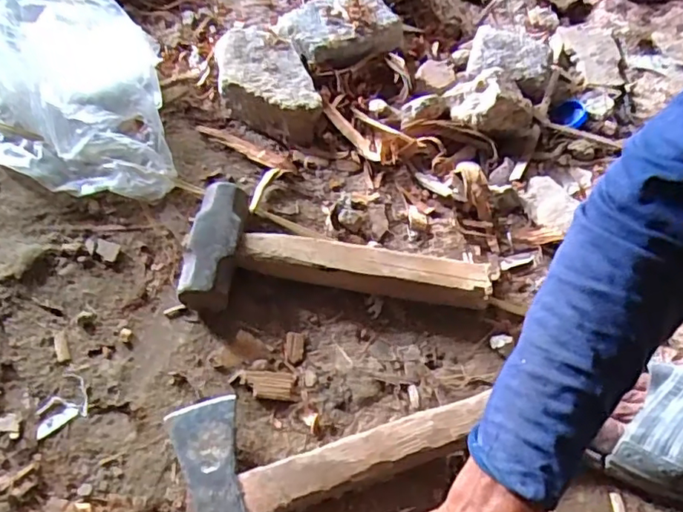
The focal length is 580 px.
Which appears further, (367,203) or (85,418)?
(367,203)

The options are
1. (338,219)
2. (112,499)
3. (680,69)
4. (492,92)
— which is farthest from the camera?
(680,69)

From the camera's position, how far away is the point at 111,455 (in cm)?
44.0

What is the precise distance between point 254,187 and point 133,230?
126 mm

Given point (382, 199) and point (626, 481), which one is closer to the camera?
point (626, 481)

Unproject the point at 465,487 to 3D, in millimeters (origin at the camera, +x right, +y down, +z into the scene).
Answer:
(75, 140, 349)

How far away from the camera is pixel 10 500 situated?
0.411 meters

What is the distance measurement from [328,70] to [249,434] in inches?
17.22

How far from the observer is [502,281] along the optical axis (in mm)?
569

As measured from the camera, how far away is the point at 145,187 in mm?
577

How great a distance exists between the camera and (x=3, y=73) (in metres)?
0.586

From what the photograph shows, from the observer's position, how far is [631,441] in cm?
44.3

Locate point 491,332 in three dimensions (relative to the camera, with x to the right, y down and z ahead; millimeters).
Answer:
(137, 70, 528)

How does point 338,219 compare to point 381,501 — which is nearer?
point 381,501

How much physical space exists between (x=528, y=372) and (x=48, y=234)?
45.4cm

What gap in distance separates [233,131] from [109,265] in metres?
0.218

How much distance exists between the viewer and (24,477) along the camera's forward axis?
1.384ft

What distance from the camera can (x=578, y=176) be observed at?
2.189 feet

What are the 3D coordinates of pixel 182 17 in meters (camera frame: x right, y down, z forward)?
(-0.208, -0.314, 0.757)

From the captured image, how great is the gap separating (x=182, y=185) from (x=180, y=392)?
0.721ft

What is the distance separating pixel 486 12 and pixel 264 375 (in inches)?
24.95

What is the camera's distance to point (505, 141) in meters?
0.679

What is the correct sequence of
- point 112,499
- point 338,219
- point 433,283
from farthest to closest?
point 338,219 > point 433,283 > point 112,499
